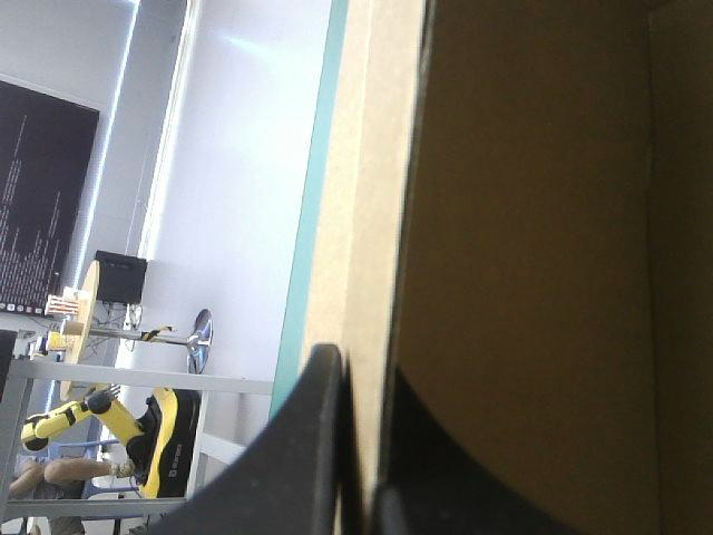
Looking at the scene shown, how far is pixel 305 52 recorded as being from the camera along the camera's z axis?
2.320 metres

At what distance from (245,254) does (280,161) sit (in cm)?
44.7

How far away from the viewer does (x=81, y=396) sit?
8.578ft

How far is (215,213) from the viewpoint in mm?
2907

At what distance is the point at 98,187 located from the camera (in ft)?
12.563

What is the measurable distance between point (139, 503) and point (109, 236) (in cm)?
225.7

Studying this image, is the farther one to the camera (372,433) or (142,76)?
(142,76)

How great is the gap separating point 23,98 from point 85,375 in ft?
10.131

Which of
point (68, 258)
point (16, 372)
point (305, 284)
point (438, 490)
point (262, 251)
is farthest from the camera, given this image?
point (68, 258)

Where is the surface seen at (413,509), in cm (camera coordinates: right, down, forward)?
(0.7, 3.0, 6.2)

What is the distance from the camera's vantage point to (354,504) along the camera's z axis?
0.261ft

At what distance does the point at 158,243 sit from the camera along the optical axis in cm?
381.8

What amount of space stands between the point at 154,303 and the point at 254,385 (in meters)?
2.334

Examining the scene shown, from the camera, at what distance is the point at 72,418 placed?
237.4 cm

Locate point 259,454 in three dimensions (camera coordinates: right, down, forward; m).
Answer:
(-0.013, 0.029, 0.076)

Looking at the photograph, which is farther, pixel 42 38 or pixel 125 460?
pixel 42 38

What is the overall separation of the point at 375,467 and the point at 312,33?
94.70 inches

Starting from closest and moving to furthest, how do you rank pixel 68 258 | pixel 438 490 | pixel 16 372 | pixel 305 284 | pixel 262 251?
pixel 438 490, pixel 305 284, pixel 16 372, pixel 262 251, pixel 68 258

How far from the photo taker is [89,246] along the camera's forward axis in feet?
12.333

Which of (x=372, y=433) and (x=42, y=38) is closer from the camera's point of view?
(x=372, y=433)

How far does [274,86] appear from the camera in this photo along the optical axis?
8.368 ft

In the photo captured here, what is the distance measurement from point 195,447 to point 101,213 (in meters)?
2.271

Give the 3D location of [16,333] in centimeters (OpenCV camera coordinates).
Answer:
(-81.3, 22.8, 134.9)
